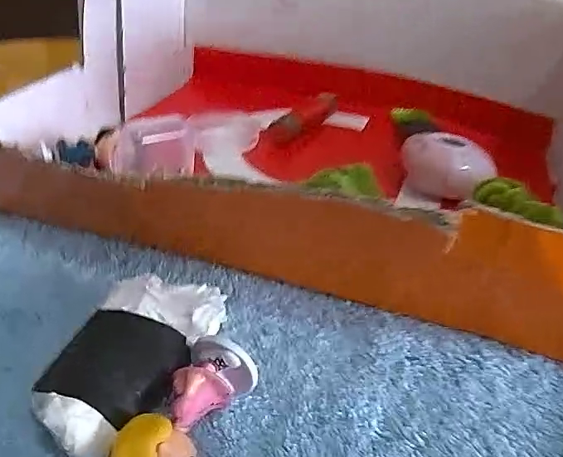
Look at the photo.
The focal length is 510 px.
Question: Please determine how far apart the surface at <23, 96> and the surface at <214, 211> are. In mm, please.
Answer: roughly 118 mm

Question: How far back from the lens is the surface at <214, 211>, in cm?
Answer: 17.3 cm.

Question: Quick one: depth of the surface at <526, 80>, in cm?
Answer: I'd say 30.9 cm.

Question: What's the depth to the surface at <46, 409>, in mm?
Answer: 118 mm from the camera.

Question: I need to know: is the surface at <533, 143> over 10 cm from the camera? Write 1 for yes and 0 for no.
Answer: 1

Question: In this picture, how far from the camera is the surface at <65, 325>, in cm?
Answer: Around 16.3 cm.

